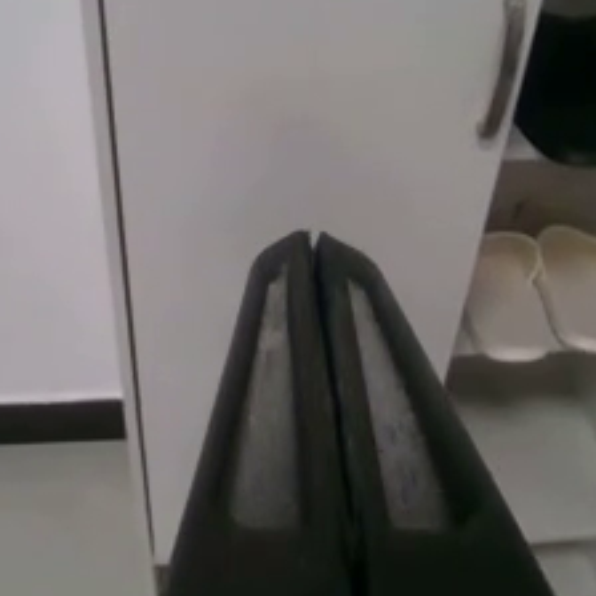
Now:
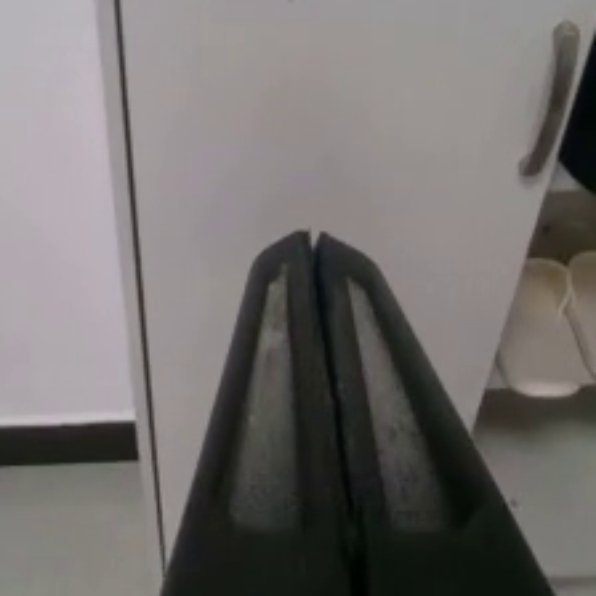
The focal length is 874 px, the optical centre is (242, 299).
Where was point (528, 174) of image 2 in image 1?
[483, 136]
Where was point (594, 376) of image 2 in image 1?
[561, 342]
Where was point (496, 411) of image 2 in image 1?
[466, 377]
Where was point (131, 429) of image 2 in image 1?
[118, 408]
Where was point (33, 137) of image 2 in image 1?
[24, 117]
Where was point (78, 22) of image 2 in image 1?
[66, 6]
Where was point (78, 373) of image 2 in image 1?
[69, 351]
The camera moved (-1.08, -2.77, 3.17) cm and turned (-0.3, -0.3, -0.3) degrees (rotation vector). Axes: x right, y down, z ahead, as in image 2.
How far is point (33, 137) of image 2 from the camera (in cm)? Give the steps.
In image 1: (24, 117)
Lens distortion: small
With the camera's turn undone = (24, 117) rotated by (0.3, 0.3, 0.3) degrees = (30, 111)
Disparity in y = 111 - 137 = -26 px
Pixels from centre = 111 - 299 = -188 px
Depth = (focal length * move down - pixels from centre * move ahead) / disparity = (874 * (-2.77) - (-188) * 3.17) / (-26) = (-2420.98 - (-595.96)) / (-26) = -1825.02 / (-26) = 70.2 cm
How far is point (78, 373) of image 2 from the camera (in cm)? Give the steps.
In image 1: (69, 351)
Lens distortion: small
With the camera's turn undone = (69, 351) rotated by (0.3, 0.3, 0.3) degrees = (74, 345)
Disparity in y = 345 - 373 = -28 px
Pixels from centre = 345 - 299 = 46 px
Depth = (focal length * move down - pixels from centre * move ahead) / disparity = (874 * (-2.77) - 46 * 3.17) / (-28) = (-2420.98 - 145.82) / (-28) = -2566.8 / (-28) = 91.7 cm
